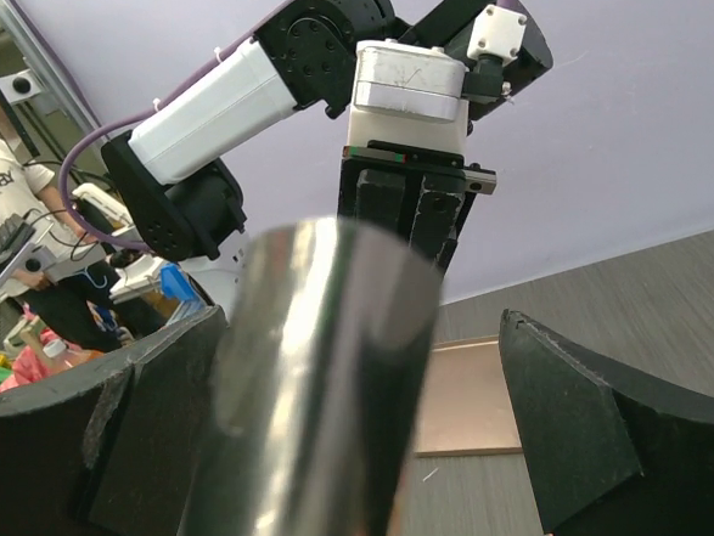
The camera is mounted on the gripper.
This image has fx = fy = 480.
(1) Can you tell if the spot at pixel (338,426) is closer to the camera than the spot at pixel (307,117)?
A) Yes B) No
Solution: A
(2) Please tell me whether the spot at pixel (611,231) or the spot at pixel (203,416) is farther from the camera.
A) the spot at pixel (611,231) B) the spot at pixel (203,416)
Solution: A
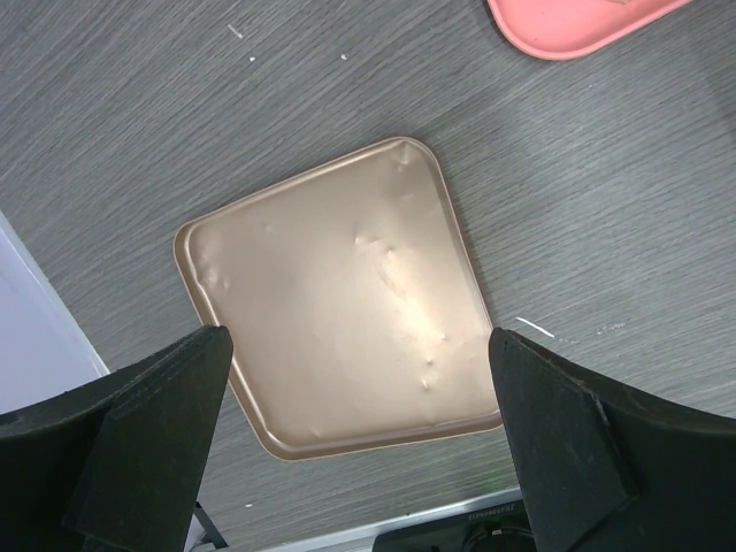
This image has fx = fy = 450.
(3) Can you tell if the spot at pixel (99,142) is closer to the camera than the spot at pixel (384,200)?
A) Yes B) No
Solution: B
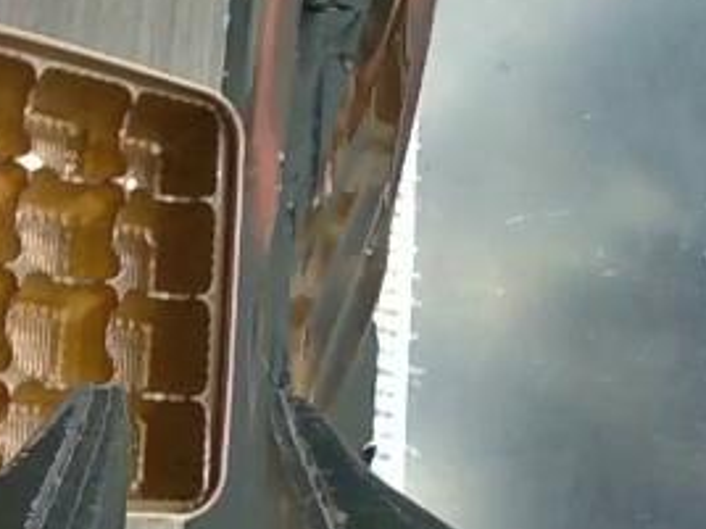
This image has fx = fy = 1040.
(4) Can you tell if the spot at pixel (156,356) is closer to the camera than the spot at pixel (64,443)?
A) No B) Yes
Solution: A
